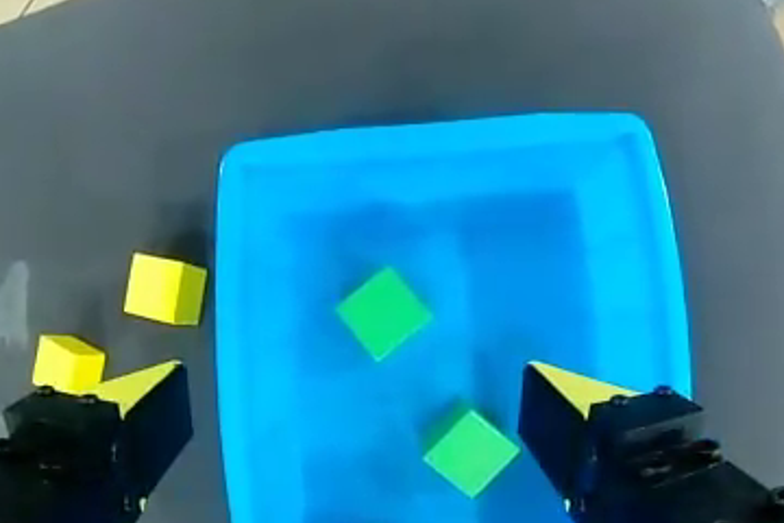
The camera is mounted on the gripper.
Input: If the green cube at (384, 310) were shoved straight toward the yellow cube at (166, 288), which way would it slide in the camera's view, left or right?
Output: left
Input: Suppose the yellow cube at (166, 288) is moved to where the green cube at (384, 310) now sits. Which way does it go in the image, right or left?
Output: right
